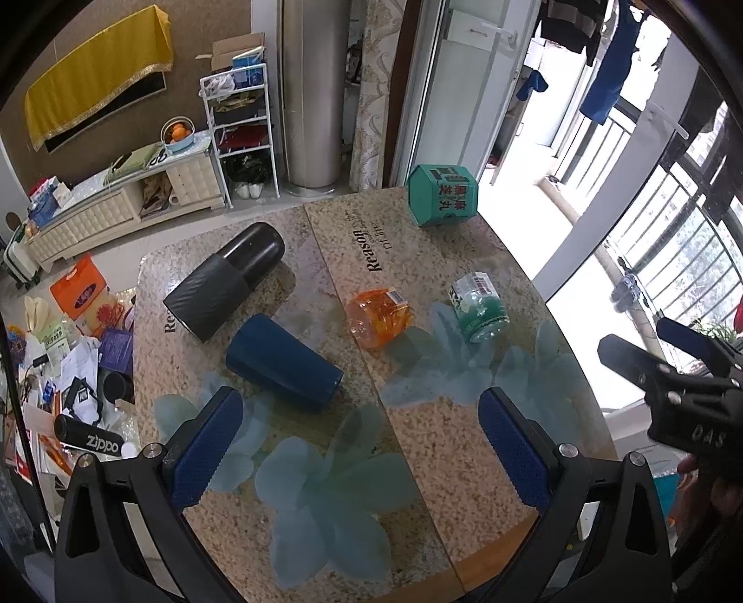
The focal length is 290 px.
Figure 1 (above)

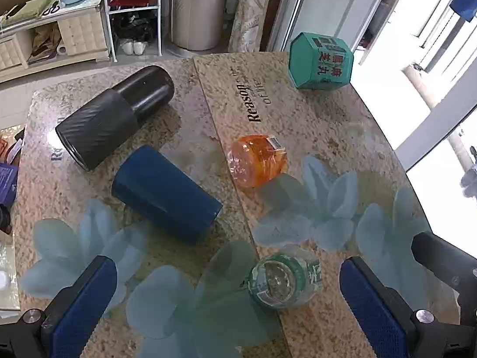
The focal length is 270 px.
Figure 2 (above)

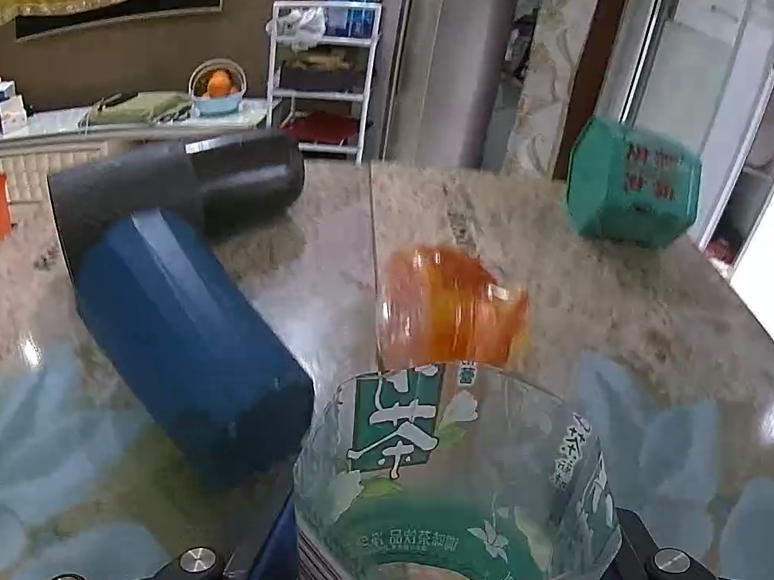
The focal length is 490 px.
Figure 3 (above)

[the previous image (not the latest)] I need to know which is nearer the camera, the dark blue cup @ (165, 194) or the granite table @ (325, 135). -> The dark blue cup
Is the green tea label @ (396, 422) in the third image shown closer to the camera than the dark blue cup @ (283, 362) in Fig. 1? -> Yes
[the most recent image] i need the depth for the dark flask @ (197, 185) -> 10.4 inches
